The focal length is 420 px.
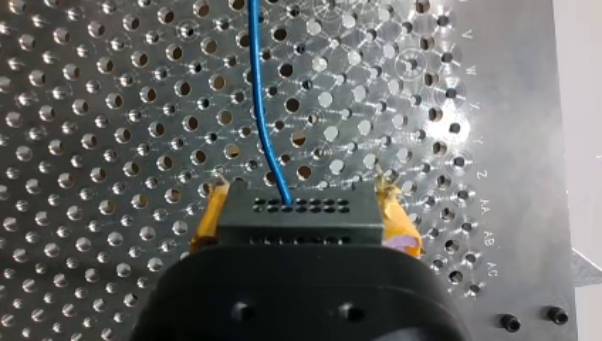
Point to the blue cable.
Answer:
[259,107]

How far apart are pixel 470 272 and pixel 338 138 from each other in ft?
0.381

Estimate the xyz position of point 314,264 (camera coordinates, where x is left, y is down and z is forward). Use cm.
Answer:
(-0.3, 1.7, 8.2)

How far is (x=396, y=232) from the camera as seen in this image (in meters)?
0.111

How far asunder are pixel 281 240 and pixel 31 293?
0.236m

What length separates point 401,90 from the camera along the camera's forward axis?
9.58 inches

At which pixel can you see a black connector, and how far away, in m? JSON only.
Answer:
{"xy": [298, 222], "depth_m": 0.104}

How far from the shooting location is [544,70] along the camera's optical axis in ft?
0.789

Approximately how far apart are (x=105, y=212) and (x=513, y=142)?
245 mm

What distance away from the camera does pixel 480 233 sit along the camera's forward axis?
0.258m

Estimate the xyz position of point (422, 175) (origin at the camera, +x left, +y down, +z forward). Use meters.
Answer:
(-0.073, 0.000, 0.252)

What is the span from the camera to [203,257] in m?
0.084

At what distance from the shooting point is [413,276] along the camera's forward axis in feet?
0.264

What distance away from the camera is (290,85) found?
243mm

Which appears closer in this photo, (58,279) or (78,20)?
(78,20)

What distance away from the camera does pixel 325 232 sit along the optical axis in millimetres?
103

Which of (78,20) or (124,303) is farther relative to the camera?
(124,303)

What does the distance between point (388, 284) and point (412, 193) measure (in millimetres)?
184
